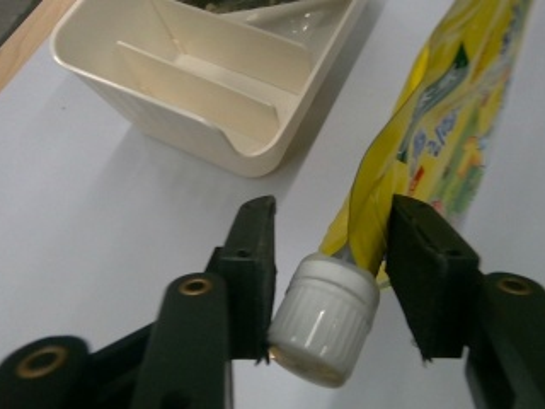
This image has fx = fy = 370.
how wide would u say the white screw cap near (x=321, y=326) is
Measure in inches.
0.8 inches.
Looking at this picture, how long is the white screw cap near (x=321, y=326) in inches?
1.1 inches.
